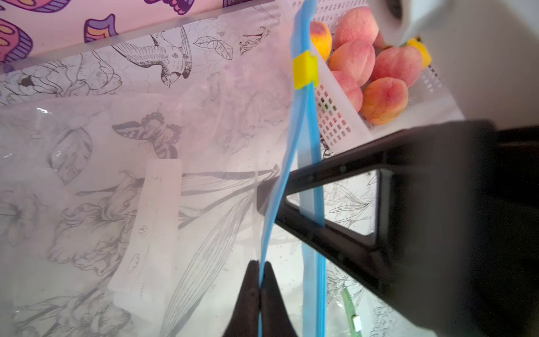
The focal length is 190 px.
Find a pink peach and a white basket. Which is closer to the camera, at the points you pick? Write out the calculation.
Pink peach: pixel (352, 59), depth: about 28.9 cm
White basket: pixel (337, 111), depth: about 22.7 cm
Depths: 22.7 < 28.9
Closer: white basket
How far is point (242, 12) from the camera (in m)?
0.357
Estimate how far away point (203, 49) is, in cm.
31.2
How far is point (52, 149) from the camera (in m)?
0.222
